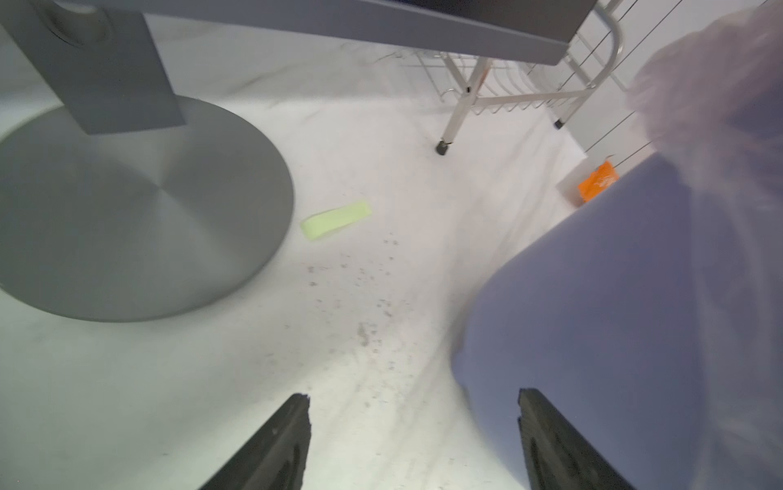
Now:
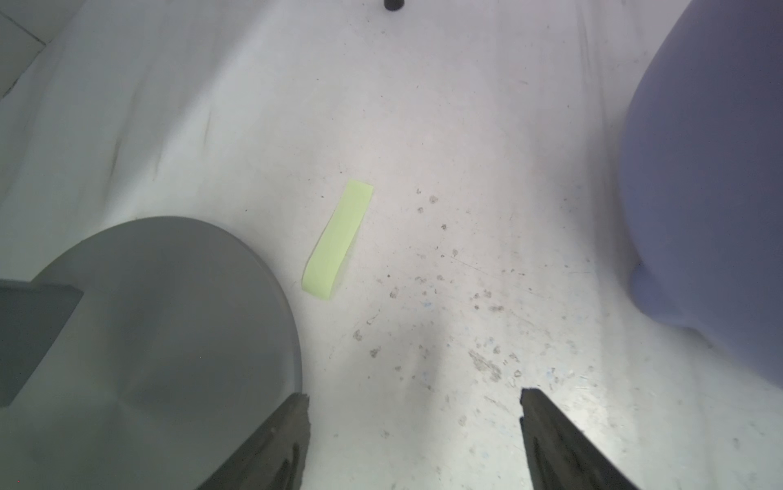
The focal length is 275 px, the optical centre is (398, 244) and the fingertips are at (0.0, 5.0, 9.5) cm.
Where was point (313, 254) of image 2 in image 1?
[318, 215]
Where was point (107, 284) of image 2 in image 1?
[203, 132]
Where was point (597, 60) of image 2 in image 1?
[506, 249]
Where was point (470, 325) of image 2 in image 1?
[370, 311]
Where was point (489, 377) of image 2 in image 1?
[361, 341]
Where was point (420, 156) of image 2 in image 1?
[403, 220]
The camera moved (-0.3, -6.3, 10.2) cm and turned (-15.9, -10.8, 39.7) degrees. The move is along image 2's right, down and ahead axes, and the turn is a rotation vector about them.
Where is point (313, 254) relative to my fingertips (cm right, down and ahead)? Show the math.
Match in image 1: (318, 215)
Lens distortion: small
With the camera's turn undone = (318, 215) rotated by (15.9, 10.8, -39.7) degrees = (341, 185)
Disparity in y = 185 − 254 = -69 px
Pixels from centre = 185 − 244 = -59 px
Depth = (focal length × move down − pixels from centre × move ahead) ÷ disparity = (275 × (-6.3) − (-59) × 10.2) ÷ (-69) = (-1732.5 − (-601.8)) ÷ (-69) = -1130.7 ÷ (-69) = 16.4 cm
Right of the camera = (x − centre x) × depth ÷ focal length = (313 − 398) × 16.4 ÷ 275 = -5.1 cm
Down from the camera = (y − centre y) × depth ÷ focal length = (254 − 244) × 16.4 ÷ 275 = 0.6 cm
Offset = (right, down, depth) − fingertips = (-5.1, 0.6, 16.4) − (0.0, 5.0, 9.5) = (-5.1, -4.4, 6.9) cm
Would closing now pinch that exact spot? no
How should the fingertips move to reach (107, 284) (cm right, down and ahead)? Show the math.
Match in image 1: (203, 132)
Lens distortion: small, but non-square pixels can throw off triangulation
Depth by eye ≈ 16.3 cm
Right of the camera ≈ -17.4 cm
Down from the camera ≈ 2.2 cm
Offset = (right, down, depth) − fingertips = (-17.4, 2.2, 16.3) − (0.0, 5.0, 9.5) = (-17.4, -2.8, 6.8) cm
Would closing now pinch that exact spot? no
